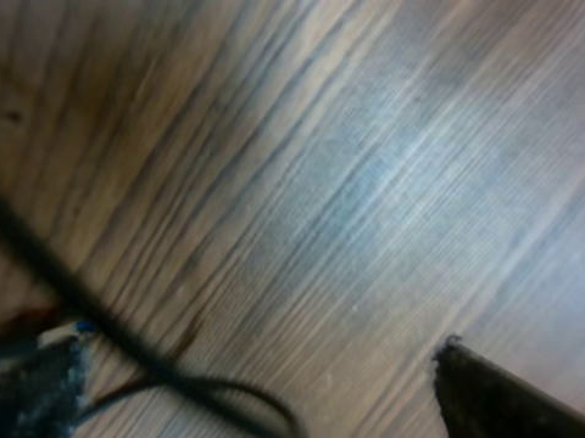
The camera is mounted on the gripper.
[request] how far away is the spot at (194, 251) from the camera in this shot
Measure in centimetres. A rough figure will do. Format: JSON
[reply] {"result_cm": 14}
[request] What distance is the spot at (519, 132) from the camera at? Measure in centimetres. A rough figure will do. Format: JSON
[reply] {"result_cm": 15}
[request] how far away is the spot at (224, 130) from the camera in this shot
Measure in centimetres. A rough figure will do. Format: JSON
[reply] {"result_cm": 12}
[request] Check if the spot at (98, 33) is closer to camera than the spot at (530, 396). Format: JSON
[reply] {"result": false}
[request] Kindly provide the distance between the spot at (328, 214) and the spot at (345, 155). Measure in centimetres. A rough figure will do. Format: JSON
[reply] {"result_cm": 2}
[request] Calculate the distance from the spot at (530, 396) to the spot at (519, 132). Measure in centimetres. A rough figure will do. Format: JSON
[reply] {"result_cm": 11}
[request] Depth of the spot at (345, 155) from the viewer? Measure in centimetres. A rough figure will do. Format: JSON
[reply] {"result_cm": 14}
